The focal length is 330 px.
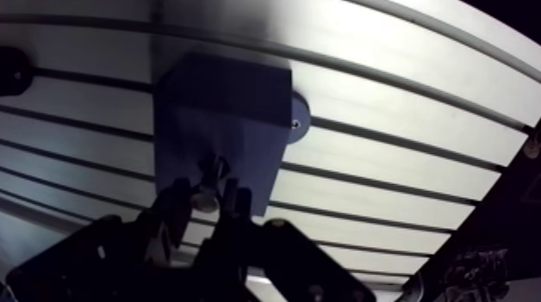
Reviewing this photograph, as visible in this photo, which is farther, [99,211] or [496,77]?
[99,211]

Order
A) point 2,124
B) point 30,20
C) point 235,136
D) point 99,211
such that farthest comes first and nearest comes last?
point 99,211 > point 2,124 > point 30,20 > point 235,136

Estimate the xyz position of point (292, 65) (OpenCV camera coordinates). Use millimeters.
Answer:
(15, -59, 222)

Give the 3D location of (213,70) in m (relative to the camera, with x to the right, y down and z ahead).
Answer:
(-0.036, -0.051, 0.203)

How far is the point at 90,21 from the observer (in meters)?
0.209

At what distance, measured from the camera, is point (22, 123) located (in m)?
0.267

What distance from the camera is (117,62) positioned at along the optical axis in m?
0.225

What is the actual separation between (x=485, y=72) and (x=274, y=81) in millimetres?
163

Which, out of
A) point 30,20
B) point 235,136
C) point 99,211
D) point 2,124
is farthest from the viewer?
point 99,211

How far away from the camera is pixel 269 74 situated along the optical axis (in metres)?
0.212

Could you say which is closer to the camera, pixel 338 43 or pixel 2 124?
pixel 338 43

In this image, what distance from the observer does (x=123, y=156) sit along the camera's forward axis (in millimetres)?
286

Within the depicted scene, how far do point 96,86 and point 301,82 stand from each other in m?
0.164

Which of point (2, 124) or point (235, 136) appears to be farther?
point (2, 124)

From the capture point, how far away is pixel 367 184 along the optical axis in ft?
0.958

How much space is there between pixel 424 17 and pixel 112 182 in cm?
31.7

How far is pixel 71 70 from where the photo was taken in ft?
0.754

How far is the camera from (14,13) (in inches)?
7.59

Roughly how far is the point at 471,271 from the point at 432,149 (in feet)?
6.948

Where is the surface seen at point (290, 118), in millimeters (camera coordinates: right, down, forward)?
(11, -18, 178)

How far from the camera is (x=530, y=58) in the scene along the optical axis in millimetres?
194

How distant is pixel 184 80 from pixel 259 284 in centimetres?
30.4

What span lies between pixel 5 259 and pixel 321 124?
2.078ft
